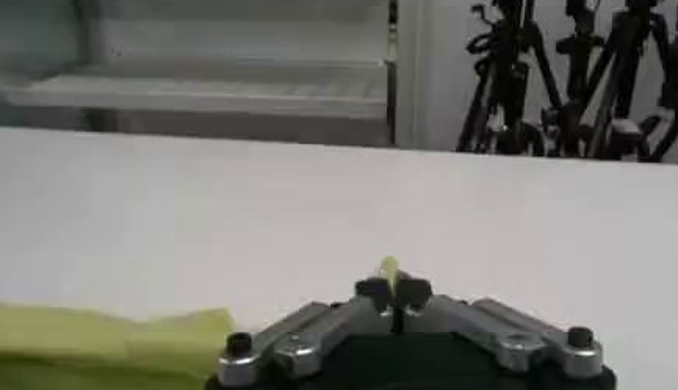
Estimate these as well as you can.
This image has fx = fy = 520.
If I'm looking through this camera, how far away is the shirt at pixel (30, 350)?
0.303 m.
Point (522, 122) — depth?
1.062 m.
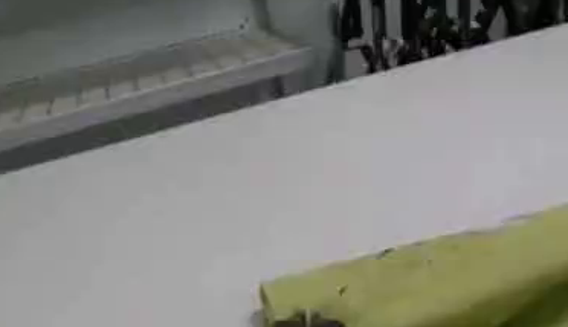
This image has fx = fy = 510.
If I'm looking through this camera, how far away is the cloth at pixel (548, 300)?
0.240 m.
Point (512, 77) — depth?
0.540 m.
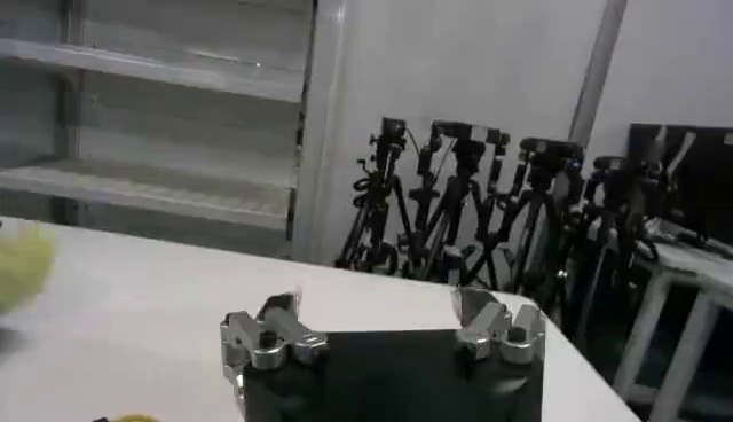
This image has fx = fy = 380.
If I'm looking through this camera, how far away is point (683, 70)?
1.563 m.
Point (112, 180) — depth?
1.191 m.
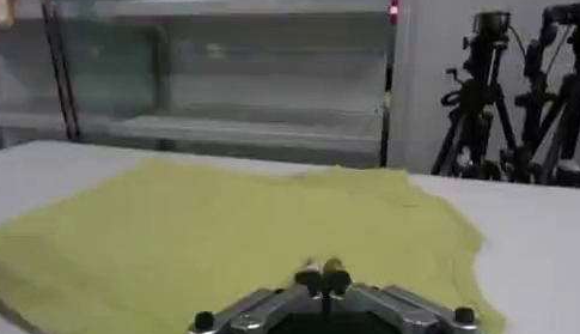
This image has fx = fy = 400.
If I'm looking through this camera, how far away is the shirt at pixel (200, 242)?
0.418 m.
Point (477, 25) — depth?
1.045 m.
